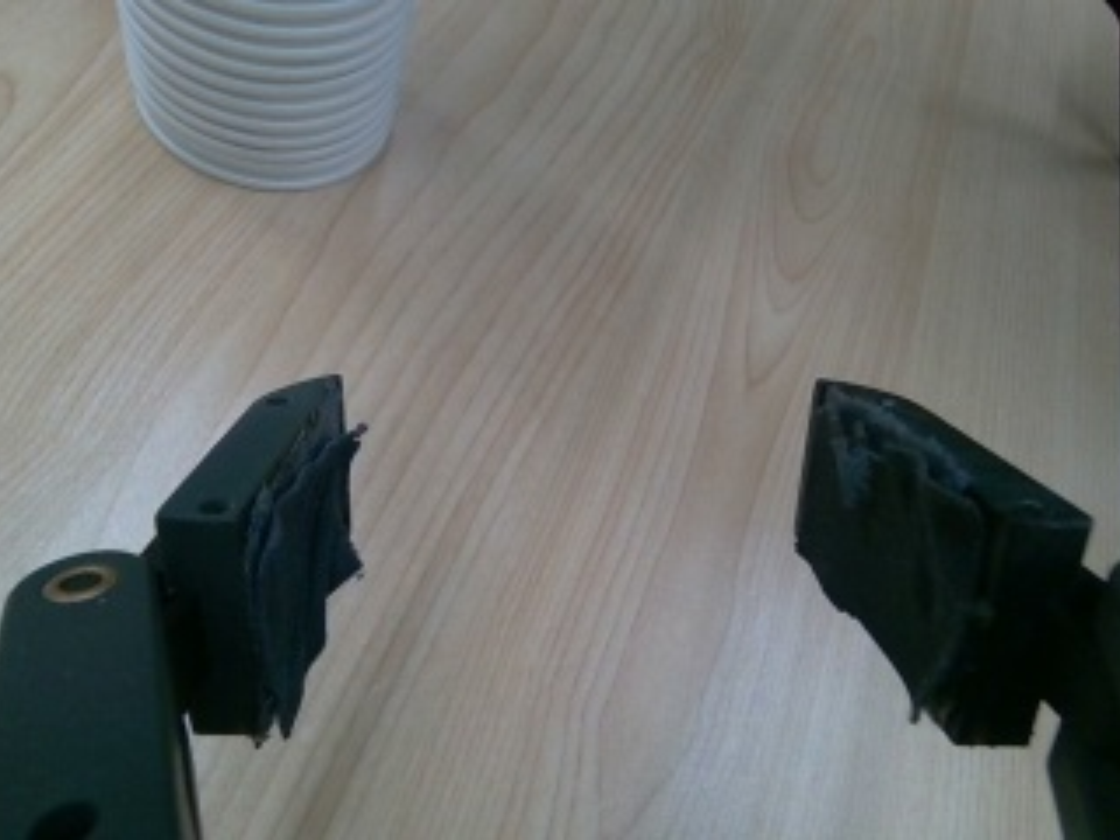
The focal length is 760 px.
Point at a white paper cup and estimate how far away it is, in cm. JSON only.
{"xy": [267, 78], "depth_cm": 17.8}
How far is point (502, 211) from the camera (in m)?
0.226
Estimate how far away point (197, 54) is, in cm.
17.3
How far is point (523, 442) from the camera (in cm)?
19.3
